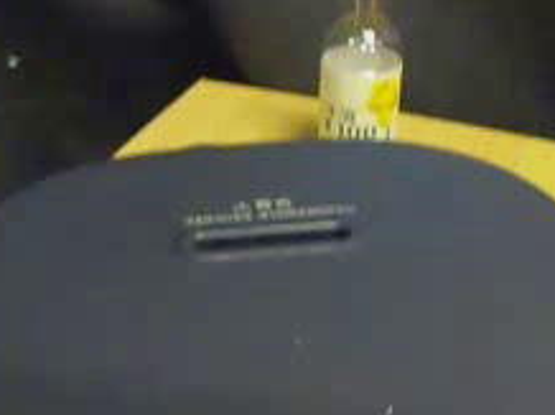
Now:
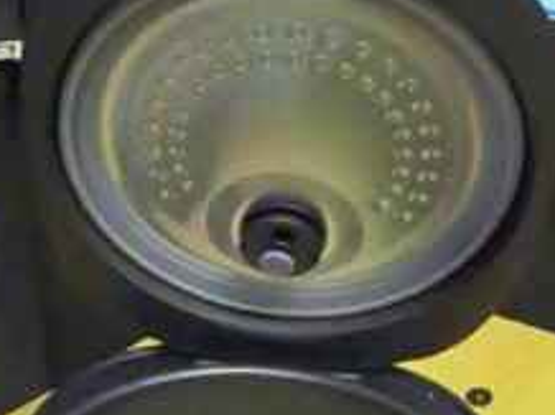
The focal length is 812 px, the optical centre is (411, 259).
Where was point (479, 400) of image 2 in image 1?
hidden
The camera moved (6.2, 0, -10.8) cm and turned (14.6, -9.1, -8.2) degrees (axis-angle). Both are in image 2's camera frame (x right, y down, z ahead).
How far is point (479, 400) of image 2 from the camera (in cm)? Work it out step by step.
Match in image 1: hidden, so can't triangulate
Depth by eye ~ 68.5 cm
